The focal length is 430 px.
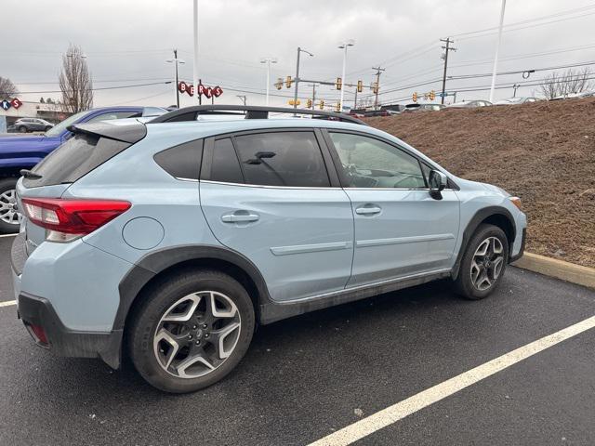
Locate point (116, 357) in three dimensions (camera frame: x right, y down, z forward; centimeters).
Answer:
(-101, 75, 239)

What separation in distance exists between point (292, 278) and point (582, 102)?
452 inches

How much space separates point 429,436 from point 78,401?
2018 mm

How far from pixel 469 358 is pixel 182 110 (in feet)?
8.78

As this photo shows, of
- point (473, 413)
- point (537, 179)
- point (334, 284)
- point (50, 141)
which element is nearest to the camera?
point (473, 413)

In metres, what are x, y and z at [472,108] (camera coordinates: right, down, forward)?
(6.08, -3.99, 14.93)

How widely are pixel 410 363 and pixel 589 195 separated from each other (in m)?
5.16

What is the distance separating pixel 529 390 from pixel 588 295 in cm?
228

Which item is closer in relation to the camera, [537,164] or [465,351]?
[465,351]

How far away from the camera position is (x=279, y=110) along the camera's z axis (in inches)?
127

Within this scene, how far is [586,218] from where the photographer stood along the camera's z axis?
19.6 ft

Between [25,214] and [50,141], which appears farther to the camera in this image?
[50,141]

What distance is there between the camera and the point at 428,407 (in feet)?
8.43

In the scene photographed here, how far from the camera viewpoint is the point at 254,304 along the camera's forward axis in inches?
113

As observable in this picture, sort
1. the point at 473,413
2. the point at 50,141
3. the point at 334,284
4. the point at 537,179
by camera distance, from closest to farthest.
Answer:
the point at 473,413
the point at 334,284
the point at 50,141
the point at 537,179

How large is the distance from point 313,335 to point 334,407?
0.90 meters

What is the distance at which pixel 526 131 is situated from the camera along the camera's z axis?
1012cm

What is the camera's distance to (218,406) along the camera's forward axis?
8.30 ft

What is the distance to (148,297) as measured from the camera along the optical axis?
94.8 inches

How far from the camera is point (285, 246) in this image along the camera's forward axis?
2.78m

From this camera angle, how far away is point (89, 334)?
7.53ft

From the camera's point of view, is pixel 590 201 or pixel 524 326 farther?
pixel 590 201

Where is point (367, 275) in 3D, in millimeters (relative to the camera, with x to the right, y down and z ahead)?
(539, 403, 3301)
